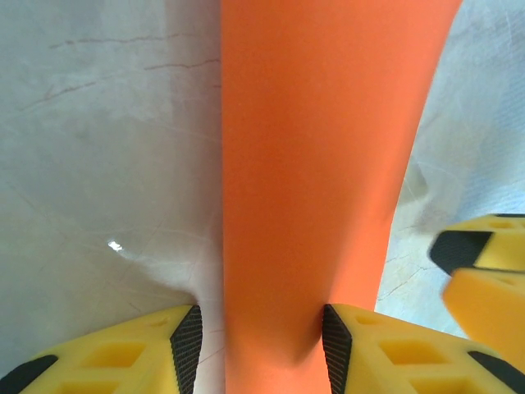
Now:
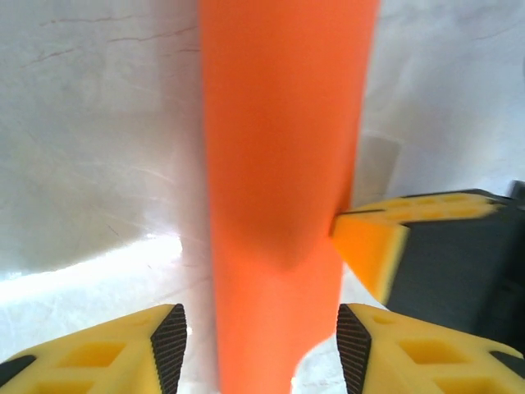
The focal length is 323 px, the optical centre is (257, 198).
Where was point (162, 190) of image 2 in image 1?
[197, 253]
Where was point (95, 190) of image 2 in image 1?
[115, 264]
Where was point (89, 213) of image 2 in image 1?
[106, 291]
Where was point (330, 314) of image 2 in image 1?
hidden
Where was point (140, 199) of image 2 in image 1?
[170, 266]
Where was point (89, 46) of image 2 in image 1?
[119, 77]
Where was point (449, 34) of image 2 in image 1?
[504, 56]
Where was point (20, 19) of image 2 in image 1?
[20, 39]
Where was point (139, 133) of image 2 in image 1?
[175, 187]
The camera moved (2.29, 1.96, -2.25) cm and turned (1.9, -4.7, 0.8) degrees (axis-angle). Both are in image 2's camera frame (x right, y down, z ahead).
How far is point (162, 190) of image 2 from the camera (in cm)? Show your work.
Same point in image 1: (197, 253)
Lens distortion: small
Without the rotation = (197, 253) rotated by (-1.9, 4.7, -0.8) degrees = (225, 264)
Parallax in y = 264 - 190 = 74 px
Pixels from centre = 264 - 198 = 66 px
Depth = (focal length * move down - pixels from centre * move ahead) / parallax = (323 * 1.96 - 66 * (-2.25)) / 74 = (633.08 - (-148.5)) / 74 = 781.58 / 74 = 10.6 cm
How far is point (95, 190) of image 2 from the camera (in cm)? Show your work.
Same point in image 1: (115, 264)
Lens distortion: small
Without the rotation = (115, 264) rotated by (-1.9, 4.7, -0.8) degrees = (146, 275)
Parallax in y = 275 - 190 = 85 px
Pixels from centre = 275 - 198 = 77 px
Depth = (focal length * move down - pixels from centre * move ahead) / parallax = (323 * 1.96 - 77 * (-2.25)) / 85 = (633.08 - (-173.25)) / 85 = 806.33 / 85 = 9.5 cm
